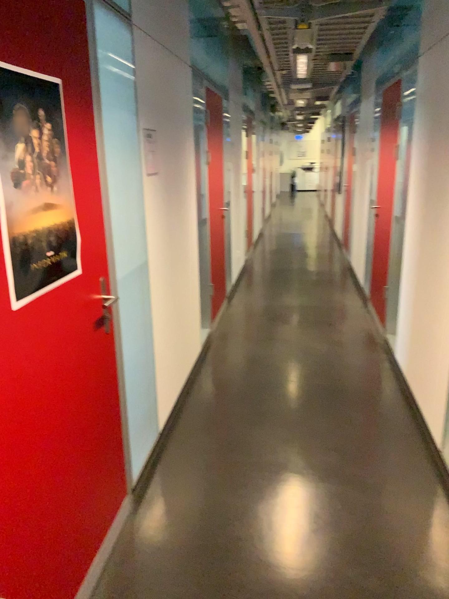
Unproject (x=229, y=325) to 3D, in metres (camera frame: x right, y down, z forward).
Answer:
(0.05, 0.31, 4.77)

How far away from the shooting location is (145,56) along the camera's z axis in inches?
91.2

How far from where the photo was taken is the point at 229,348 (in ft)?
13.8

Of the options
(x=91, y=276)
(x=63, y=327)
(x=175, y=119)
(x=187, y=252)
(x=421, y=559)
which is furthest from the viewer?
(x=187, y=252)

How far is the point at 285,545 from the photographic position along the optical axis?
6.83 feet

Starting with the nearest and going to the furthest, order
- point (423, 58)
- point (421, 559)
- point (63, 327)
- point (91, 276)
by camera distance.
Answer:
1. point (63, 327)
2. point (91, 276)
3. point (421, 559)
4. point (423, 58)

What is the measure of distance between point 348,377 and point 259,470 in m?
1.31

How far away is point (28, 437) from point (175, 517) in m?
1.08

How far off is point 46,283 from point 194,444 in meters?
1.68

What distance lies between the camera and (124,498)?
2.22 m

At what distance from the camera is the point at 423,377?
288 cm

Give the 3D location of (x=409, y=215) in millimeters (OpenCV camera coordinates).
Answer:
(1090, -455, 2920)

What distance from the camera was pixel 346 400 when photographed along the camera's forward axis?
3273 mm

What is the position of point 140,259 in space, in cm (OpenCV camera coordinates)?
(-40, -16, 238)

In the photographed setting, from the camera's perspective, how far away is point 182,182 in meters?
3.22

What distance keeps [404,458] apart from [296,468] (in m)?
0.58

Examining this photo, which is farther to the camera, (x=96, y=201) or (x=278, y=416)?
(x=278, y=416)

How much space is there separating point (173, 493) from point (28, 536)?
1.03 meters

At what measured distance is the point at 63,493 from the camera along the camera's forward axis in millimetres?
1624

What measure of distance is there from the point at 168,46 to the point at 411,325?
2184mm

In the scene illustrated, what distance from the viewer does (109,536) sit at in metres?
2.01

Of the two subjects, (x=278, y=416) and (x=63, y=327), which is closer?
(x=63, y=327)

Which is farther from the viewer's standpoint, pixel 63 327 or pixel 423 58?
pixel 423 58
